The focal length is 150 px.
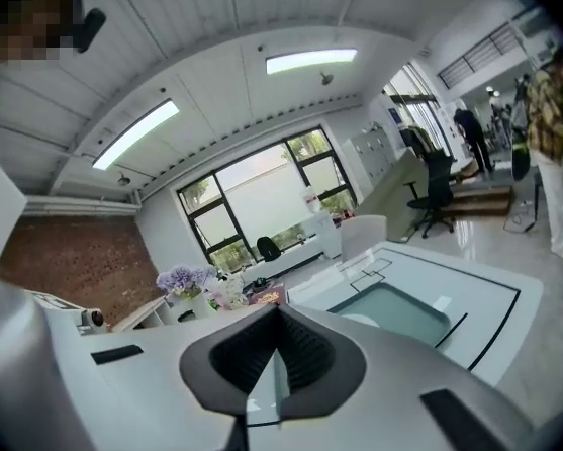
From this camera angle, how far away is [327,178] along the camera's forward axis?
3.278 meters

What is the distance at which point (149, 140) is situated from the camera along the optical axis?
1.662 meters

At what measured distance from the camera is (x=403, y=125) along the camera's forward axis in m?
2.901

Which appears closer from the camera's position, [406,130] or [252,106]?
[252,106]

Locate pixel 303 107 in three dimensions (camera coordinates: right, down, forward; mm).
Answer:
(463, -2466, 2762)

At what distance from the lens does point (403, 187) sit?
2.226 metres

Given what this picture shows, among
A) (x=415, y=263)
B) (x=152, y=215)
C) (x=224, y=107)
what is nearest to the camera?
(x=415, y=263)

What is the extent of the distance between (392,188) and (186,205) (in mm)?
4100

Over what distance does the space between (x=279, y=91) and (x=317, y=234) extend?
8.258 feet

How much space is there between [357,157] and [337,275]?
271.8cm

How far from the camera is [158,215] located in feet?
8.958

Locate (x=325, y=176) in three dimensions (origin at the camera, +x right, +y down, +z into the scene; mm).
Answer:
(987, -1098, 3273)

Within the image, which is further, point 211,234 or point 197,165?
point 211,234

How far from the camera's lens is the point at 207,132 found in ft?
7.556

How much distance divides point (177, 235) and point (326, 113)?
13.419 ft

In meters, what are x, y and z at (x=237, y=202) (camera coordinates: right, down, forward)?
(-0.932, -0.482, 3.131)

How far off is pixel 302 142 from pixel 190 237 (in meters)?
3.143

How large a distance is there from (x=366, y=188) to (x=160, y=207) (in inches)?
165.34

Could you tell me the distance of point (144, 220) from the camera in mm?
2693

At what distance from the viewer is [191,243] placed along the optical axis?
9.224 feet

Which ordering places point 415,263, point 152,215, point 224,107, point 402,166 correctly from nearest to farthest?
point 415,263, point 224,107, point 402,166, point 152,215

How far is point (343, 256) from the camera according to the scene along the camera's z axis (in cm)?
112.1

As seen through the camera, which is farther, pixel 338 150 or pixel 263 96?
pixel 338 150
